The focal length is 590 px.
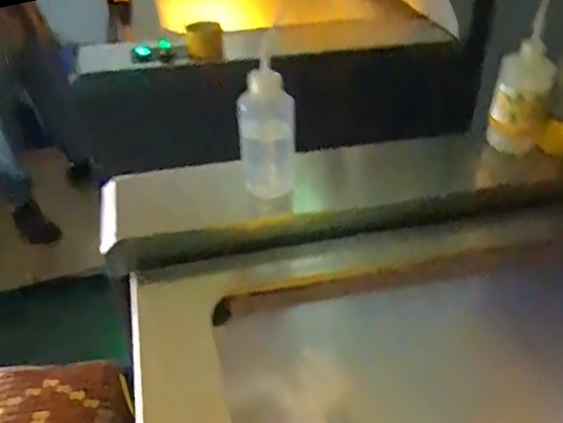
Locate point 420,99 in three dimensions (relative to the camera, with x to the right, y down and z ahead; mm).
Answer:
(305, -246, 1294)

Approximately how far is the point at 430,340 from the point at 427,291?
3.08 inches

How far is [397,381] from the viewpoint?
89.9cm

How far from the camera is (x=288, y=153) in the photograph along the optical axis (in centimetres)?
82.7

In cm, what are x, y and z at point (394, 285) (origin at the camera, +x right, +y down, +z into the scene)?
(16.4, 10.8, 85.5)

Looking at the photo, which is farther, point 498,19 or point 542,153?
point 498,19

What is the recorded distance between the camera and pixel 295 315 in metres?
0.84

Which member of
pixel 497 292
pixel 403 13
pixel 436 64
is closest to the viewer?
pixel 497 292

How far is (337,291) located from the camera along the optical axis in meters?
0.83

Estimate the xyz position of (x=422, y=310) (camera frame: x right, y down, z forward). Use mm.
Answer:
(211, 148, 877)

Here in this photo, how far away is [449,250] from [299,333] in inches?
10.08

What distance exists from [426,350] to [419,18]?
3.252 ft

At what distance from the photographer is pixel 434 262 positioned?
0.87 m

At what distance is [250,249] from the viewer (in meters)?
0.80

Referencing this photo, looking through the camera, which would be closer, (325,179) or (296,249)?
(296,249)

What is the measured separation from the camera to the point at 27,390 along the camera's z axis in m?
1.15

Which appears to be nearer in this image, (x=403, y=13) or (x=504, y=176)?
(x=504, y=176)

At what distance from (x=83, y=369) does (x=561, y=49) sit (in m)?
1.02

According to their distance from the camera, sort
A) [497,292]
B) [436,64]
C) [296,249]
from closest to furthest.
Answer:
[296,249] < [497,292] < [436,64]

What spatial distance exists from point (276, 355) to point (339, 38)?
33.74 inches

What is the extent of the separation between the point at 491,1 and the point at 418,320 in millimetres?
792

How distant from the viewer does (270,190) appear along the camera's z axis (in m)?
0.84

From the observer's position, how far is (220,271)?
0.80 metres
